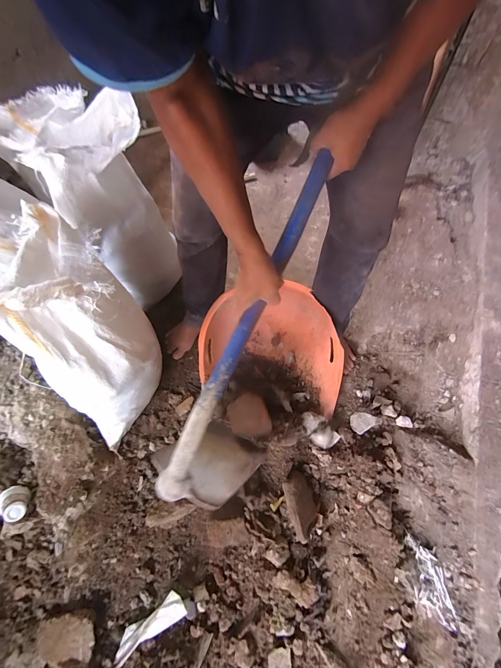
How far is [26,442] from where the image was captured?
2.579 ft

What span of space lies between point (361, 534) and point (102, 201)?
3.380 ft

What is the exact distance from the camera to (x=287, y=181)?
1.368m

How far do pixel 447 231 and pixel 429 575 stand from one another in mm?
1170

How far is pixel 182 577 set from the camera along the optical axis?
27.00 inches

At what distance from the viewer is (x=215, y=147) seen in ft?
1.266

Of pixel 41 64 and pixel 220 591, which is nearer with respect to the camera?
pixel 220 591

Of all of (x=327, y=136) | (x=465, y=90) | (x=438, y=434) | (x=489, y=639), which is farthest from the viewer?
(x=465, y=90)

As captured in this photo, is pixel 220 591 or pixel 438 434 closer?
pixel 220 591

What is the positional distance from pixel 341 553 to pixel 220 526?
0.295 meters

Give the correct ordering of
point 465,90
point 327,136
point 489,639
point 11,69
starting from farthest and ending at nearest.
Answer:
point 465,90, point 11,69, point 489,639, point 327,136

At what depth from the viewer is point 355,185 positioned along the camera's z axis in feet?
1.808

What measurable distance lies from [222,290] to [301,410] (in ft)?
1.438

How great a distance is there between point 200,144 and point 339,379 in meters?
0.693

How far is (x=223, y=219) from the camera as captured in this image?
43.0 cm

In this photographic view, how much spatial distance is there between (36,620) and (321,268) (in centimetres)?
107.4

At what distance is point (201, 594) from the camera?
66.2 centimetres

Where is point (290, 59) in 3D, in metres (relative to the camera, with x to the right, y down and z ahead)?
(0.037, -0.253, 0.270)

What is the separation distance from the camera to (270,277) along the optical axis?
1.545 feet

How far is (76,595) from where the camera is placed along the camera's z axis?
668mm

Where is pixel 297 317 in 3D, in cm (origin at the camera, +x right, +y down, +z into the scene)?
(16.0, -5.6, 99.6)

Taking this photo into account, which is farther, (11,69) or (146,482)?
(11,69)

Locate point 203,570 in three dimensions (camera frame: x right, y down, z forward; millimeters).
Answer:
(-110, 558, 690)
